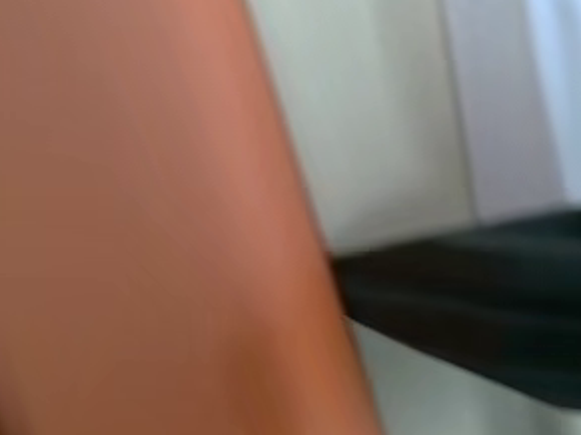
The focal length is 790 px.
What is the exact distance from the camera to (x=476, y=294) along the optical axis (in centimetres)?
11.7

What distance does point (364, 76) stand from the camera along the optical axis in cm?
15.5

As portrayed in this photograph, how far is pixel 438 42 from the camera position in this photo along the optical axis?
0.556 feet

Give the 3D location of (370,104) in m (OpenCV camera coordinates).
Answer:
(0.016, -0.022, 0.155)

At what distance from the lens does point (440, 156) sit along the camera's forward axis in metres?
0.164

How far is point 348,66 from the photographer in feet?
0.502

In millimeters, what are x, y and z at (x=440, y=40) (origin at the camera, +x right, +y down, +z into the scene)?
(32, -38, 170)

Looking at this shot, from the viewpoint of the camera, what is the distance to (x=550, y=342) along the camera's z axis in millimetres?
116

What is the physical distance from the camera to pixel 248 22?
12.7 cm

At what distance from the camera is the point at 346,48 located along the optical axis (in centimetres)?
15.4

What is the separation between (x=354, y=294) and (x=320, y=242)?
0.012 metres

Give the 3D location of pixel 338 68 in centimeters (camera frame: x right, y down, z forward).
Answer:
(0.9, -2.8, 15.1)

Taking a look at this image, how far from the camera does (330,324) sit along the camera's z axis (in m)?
0.124
